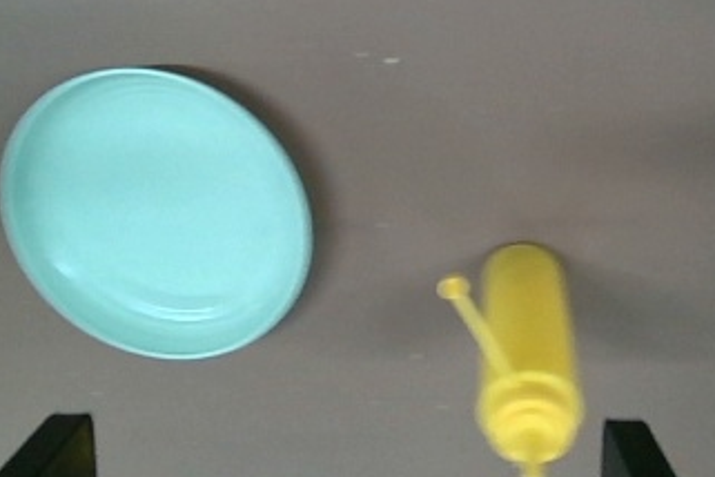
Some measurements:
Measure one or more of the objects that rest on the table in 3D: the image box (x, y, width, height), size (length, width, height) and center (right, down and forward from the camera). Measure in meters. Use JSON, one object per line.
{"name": "light blue plate", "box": [0, 69, 312, 290], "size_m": [0.195, 0.191, 0.021], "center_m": [-0.127, -0.015, 0.565]}

